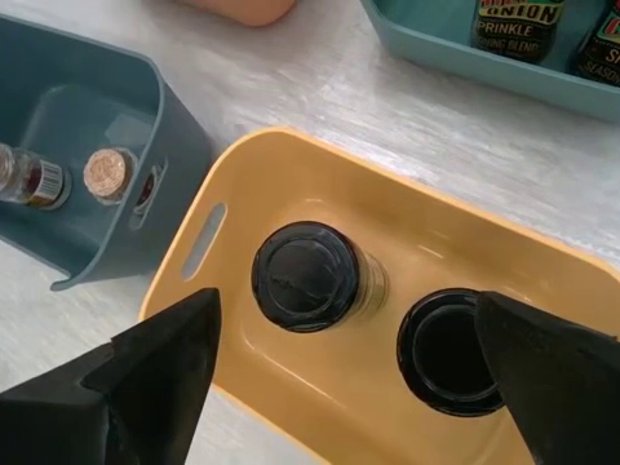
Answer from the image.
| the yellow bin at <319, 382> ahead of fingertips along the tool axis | 11 cm. |
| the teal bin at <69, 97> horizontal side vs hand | Left. |
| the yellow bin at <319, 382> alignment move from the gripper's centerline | Left 0 cm, then down 12 cm. |
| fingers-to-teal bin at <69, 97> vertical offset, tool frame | Up 4 cm. |
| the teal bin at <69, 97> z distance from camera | 35 cm. |
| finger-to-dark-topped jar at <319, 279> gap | 5 cm. |
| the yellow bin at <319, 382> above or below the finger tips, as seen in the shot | Below. |
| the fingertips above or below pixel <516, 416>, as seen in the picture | Above. |
